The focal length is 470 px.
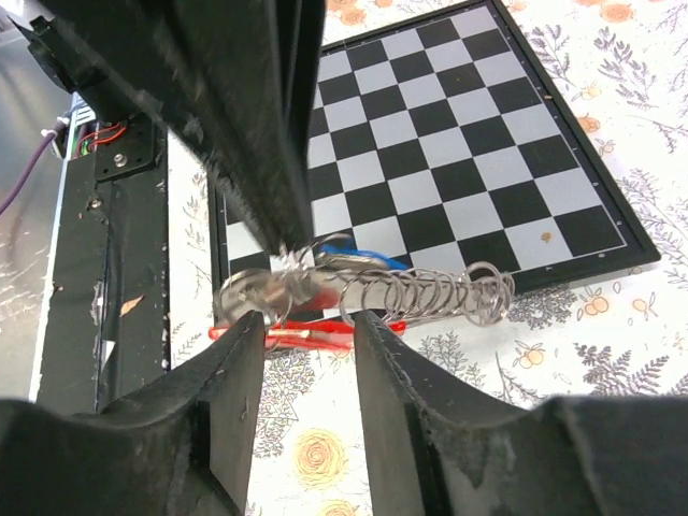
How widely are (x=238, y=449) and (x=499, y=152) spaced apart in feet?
1.14

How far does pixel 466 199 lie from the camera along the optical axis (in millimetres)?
370

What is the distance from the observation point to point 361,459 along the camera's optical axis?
1.025ft

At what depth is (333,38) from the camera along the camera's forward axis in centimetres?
52.4

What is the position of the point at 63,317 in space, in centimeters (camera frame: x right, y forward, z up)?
(-25.8, 40.8, -5.5)

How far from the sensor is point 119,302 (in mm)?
408

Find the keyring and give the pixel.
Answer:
(388,292)

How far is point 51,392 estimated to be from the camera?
37.3 centimetres

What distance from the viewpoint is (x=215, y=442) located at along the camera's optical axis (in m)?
0.08

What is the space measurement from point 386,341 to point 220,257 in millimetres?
297

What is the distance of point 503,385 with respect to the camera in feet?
1.05

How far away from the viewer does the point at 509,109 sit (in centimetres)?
40.4

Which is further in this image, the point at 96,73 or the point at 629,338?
the point at 96,73

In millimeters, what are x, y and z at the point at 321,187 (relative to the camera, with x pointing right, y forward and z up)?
(-20, 400, 60)

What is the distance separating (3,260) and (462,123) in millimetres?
473

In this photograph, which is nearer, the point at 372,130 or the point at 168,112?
the point at 168,112

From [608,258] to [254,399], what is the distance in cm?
29.2

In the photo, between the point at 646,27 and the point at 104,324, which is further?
the point at 646,27
